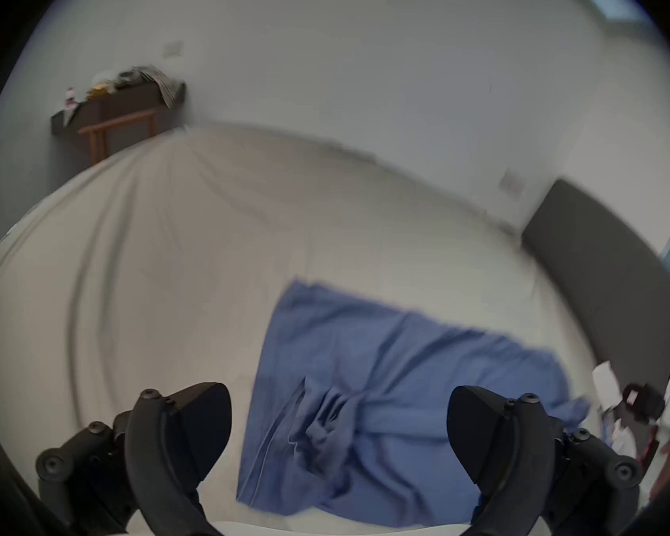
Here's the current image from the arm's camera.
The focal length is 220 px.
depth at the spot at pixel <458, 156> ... 97 centimeters
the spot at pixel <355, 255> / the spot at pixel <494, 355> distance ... 32 centimeters
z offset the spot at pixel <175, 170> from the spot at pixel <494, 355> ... 15 centimeters
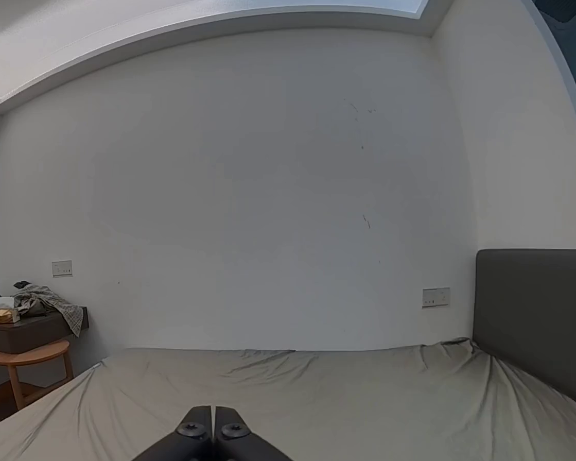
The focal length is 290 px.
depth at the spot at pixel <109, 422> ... 64 centimeters
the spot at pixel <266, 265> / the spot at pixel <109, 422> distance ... 101 centimeters
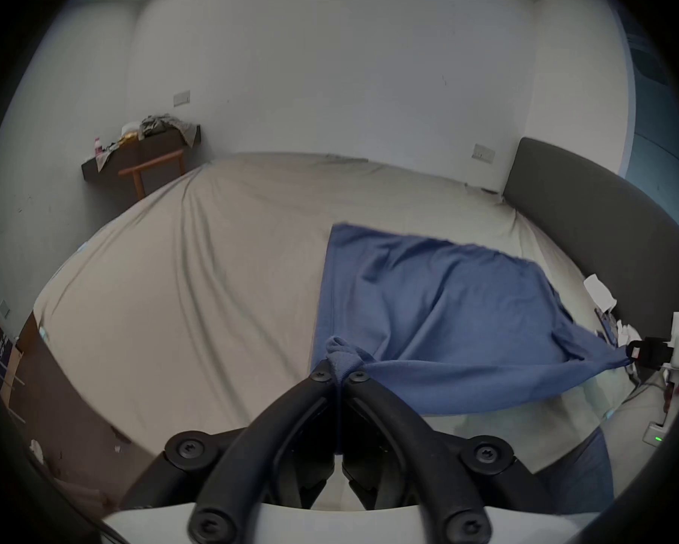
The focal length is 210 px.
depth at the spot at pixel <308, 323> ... 31 centimeters
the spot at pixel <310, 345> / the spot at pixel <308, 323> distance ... 4 centimeters
